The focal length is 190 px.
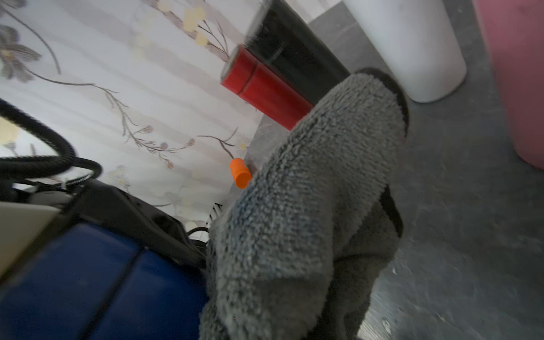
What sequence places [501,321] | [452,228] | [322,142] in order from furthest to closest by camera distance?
[452,228]
[501,321]
[322,142]

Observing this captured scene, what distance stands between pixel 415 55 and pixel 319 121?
21.5 centimetres

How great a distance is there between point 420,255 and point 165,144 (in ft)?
2.270

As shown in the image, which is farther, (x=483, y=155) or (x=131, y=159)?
(x=131, y=159)

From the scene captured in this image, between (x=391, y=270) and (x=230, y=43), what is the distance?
2.397 ft

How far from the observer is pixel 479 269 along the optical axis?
0.169 meters

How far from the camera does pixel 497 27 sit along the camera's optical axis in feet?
0.305

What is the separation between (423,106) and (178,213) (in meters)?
0.747

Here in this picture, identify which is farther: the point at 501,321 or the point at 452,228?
the point at 452,228

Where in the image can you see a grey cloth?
(308, 211)

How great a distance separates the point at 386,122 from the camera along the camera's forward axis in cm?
6.4

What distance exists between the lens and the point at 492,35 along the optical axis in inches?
3.91

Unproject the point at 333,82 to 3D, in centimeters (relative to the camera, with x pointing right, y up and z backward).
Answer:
(7.1, 9.6, -23.9)

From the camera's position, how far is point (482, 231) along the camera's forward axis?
176 millimetres

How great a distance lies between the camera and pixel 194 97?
64.4 centimetres

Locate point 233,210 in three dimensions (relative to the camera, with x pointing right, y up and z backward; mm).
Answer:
(-14, -13, -61)

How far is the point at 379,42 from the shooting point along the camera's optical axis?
0.682ft

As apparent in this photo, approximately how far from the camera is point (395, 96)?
0.217 feet
